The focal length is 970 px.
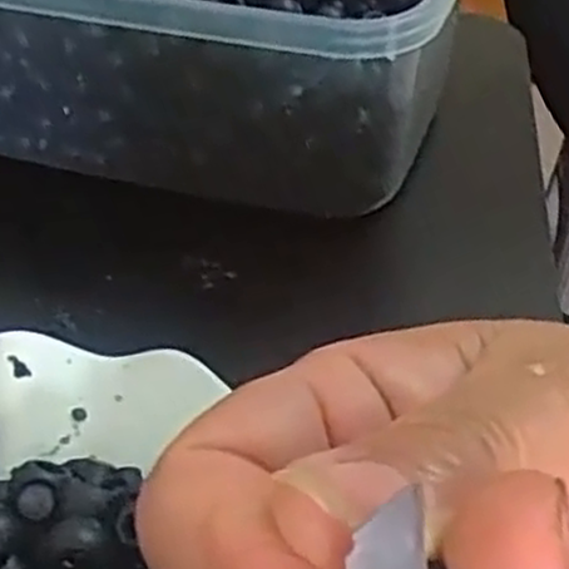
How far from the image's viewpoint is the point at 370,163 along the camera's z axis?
359 mm

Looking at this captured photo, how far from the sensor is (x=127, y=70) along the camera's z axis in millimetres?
347

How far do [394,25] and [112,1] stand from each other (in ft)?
0.306

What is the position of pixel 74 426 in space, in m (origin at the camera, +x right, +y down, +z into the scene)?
(-0.059, 0.040, 0.281)

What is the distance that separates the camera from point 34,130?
15.29 inches

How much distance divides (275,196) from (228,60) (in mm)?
67

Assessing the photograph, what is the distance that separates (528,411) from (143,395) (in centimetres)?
16.6

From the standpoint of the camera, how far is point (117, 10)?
32.5 centimetres

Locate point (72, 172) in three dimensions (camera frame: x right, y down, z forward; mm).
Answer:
(-85, -45, 397)

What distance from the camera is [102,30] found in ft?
1.098

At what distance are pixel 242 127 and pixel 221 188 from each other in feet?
0.114

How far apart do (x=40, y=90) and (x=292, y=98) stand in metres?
0.100

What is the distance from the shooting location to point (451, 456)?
0.410 ft

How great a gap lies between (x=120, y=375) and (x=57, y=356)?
0.065 feet

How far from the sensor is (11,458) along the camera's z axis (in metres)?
0.276

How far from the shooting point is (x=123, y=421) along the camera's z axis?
280 mm

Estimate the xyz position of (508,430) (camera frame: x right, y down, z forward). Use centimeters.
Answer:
(3.1, 2.0, 13.2)

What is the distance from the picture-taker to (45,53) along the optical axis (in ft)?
1.162
